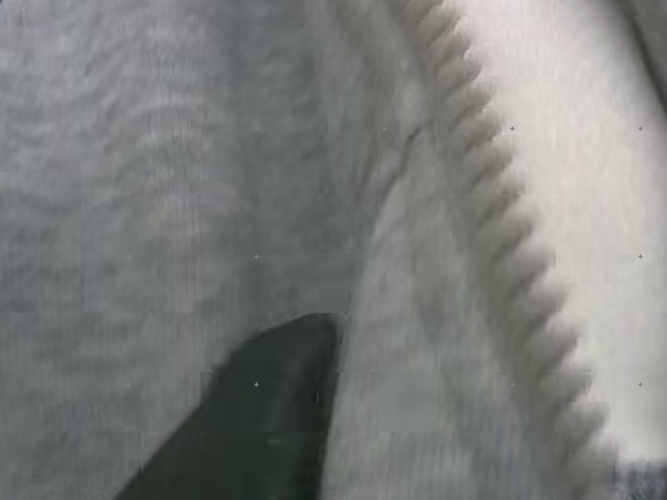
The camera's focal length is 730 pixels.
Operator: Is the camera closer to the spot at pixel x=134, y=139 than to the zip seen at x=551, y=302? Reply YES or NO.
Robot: NO
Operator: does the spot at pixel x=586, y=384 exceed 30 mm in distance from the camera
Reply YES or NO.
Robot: YES
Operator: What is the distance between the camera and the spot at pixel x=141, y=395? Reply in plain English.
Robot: Maybe 88 mm.
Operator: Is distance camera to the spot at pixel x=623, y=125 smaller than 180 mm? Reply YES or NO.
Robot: YES
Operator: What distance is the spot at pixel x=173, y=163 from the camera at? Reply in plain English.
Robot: That's 96 mm.
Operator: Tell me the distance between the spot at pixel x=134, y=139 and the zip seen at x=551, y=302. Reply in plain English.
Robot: I get 58 mm.
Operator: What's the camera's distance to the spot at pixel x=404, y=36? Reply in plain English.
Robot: It's 85 mm away.
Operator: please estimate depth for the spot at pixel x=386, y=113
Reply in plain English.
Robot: It's roughly 86 mm from the lens.
